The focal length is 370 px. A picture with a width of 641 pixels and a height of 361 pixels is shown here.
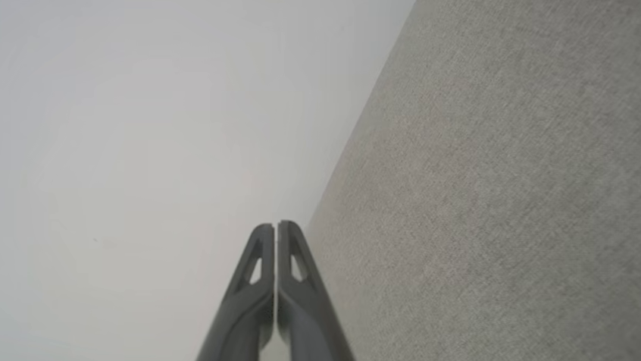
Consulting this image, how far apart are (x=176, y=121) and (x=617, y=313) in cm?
54.9

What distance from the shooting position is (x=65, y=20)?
1.459 feet

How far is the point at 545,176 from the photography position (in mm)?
184

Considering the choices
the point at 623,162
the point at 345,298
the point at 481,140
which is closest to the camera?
the point at 623,162

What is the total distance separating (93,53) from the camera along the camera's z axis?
0.48 m

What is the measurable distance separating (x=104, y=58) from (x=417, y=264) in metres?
0.49

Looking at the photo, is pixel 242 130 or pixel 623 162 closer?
pixel 623 162

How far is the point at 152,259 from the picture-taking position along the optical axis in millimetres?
691

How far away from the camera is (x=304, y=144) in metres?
0.65

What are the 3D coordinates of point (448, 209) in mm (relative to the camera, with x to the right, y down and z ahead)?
(76, 17, 237)

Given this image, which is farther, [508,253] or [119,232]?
[119,232]

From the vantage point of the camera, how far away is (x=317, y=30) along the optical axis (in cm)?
55.4

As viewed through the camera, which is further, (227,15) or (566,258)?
(227,15)

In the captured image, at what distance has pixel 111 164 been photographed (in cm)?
56.8

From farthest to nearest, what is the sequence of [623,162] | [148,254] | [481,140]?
[148,254] → [481,140] → [623,162]

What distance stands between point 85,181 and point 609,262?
2.114 feet

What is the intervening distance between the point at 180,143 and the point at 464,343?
0.50 metres

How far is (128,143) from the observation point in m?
0.56

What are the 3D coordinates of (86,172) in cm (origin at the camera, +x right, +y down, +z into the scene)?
(-37.8, -1.3, 56.4)

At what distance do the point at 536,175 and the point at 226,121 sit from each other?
18.86 inches

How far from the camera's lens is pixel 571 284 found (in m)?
0.16

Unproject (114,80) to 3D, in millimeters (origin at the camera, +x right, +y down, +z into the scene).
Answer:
(-298, -146, 503)

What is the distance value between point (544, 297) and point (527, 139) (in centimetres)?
7.5
